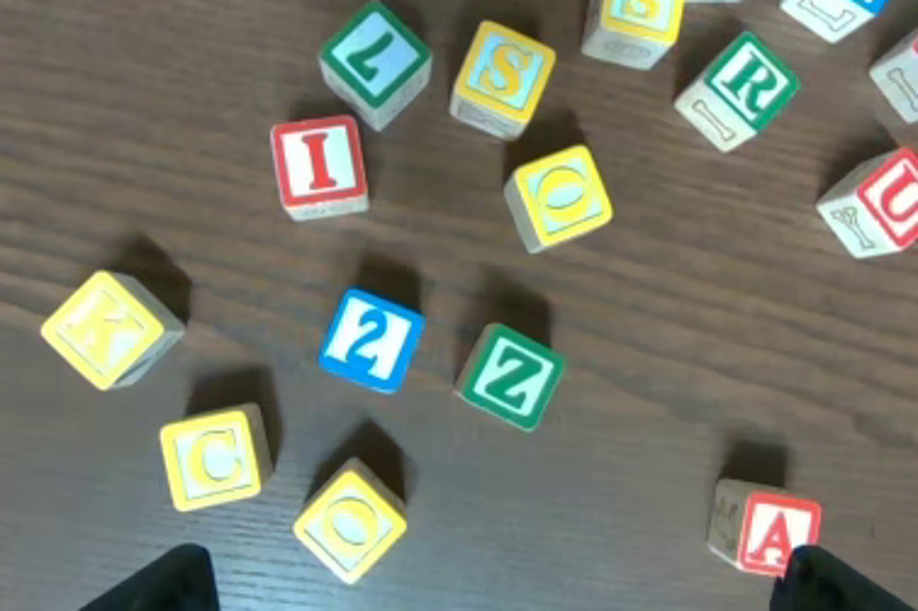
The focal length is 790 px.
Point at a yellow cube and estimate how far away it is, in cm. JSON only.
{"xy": [351, 524], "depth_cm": 27.5}
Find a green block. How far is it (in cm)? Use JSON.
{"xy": [515, 371], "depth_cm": 28.3}
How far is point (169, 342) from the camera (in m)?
0.29
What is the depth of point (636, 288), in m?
0.32
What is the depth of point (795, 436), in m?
0.33
